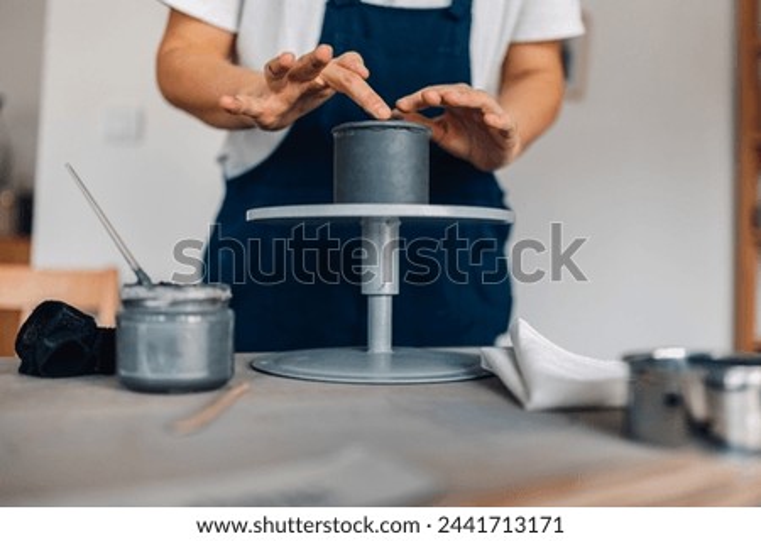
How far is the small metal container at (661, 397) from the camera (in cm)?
41.2
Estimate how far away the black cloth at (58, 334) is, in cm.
57.8
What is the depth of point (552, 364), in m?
0.53
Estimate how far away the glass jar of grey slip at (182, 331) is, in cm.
50.4
